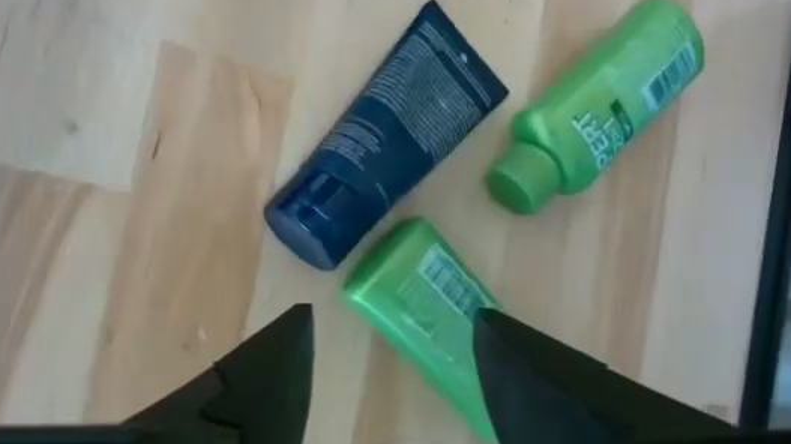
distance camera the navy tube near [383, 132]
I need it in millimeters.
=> That's 147 millimeters.
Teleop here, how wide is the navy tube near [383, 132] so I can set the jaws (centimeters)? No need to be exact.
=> Around 3 centimeters, I'd say.
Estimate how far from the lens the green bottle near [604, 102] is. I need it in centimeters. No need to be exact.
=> Depth: 17 centimeters.
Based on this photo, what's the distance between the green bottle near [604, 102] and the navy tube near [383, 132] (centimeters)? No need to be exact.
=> About 8 centimeters, straight-line.
